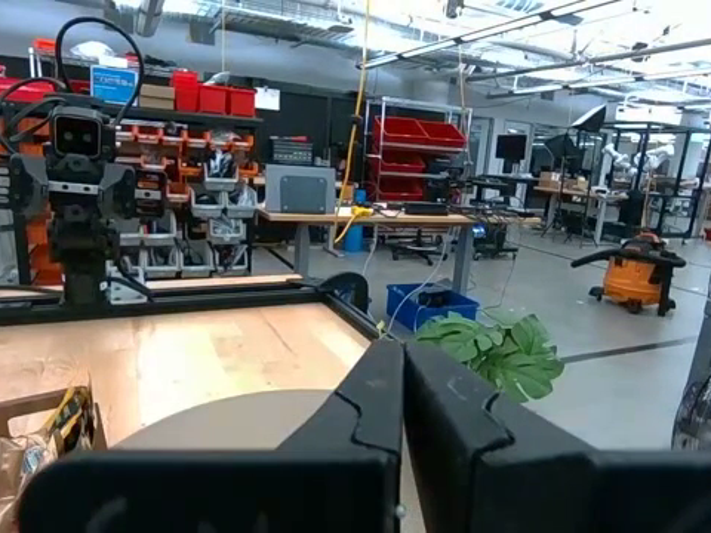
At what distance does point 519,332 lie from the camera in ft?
1.21

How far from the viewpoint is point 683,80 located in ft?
16.25

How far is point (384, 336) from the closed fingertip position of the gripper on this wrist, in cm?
54.6

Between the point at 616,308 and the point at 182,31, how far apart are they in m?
4.81

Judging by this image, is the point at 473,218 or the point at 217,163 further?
the point at 473,218

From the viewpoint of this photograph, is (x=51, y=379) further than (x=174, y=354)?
No

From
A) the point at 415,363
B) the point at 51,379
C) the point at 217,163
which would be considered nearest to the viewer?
the point at 415,363

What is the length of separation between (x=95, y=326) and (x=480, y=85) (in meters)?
5.51

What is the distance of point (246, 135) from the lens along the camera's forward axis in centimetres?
233.4

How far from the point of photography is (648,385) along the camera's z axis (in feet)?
7.89

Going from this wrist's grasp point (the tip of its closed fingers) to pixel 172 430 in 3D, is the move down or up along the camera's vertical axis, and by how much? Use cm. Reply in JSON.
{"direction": "down", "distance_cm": 12.7}

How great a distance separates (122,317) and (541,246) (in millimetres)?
5204

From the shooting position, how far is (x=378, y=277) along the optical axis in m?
3.85

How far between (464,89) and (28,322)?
5390 millimetres

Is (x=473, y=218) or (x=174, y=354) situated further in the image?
(x=473, y=218)

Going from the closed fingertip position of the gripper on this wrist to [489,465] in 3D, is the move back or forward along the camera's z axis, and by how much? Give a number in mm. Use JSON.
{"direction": "back", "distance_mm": 53}

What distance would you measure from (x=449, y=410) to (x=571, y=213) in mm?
5704

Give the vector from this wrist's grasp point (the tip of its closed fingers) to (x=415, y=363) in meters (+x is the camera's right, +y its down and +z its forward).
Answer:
(0.001, -0.001, -0.020)

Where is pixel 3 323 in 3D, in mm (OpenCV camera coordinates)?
(-466, 76, 627)

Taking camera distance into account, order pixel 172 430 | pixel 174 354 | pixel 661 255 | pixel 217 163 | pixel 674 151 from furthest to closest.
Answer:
pixel 674 151 → pixel 661 255 → pixel 217 163 → pixel 174 354 → pixel 172 430

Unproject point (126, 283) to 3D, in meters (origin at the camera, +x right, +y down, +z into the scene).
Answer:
(-0.344, 0.026, 0.716)

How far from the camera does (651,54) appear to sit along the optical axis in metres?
4.89

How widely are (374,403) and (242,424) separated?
0.41m

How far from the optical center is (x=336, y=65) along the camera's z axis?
5.26 metres

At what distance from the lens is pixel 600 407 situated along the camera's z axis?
2157 mm

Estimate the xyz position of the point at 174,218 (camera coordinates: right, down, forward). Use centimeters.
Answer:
(-83.6, -22.1, 220.1)

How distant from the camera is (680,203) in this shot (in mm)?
4959
